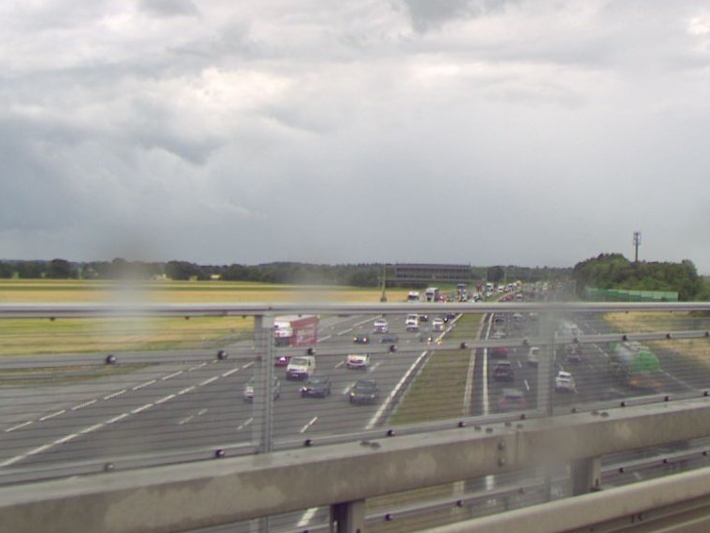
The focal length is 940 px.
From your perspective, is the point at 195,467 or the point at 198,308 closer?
the point at 198,308

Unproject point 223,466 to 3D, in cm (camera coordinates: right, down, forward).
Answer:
(-605, 891, 4316)

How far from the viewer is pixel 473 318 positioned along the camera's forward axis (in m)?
4.95

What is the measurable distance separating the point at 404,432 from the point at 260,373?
4615cm

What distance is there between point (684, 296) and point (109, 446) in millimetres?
43641

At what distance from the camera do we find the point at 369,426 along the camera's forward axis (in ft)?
184

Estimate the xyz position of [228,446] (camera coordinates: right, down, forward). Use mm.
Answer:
(-6487, 8882, 47809)

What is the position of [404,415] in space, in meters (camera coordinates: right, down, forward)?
(2.87, 8.51, 55.27)

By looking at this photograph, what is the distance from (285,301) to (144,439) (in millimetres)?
46681

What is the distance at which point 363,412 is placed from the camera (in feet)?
199

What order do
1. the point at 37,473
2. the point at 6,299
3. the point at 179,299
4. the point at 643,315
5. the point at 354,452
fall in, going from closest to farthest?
the point at 6,299 < the point at 179,299 < the point at 643,315 < the point at 37,473 < the point at 354,452

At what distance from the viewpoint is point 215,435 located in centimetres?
5094

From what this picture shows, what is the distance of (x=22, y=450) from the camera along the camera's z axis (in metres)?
44.8

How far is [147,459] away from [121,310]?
139ft

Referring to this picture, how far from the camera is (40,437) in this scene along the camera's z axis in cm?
4838

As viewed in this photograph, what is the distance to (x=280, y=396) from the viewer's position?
4104 millimetres

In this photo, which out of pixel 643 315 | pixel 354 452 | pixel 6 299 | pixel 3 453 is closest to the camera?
pixel 6 299

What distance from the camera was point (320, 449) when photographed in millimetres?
48290

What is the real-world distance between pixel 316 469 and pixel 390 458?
12.4 feet

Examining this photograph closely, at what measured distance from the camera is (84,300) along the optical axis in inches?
139

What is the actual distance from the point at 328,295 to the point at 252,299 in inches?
18.6
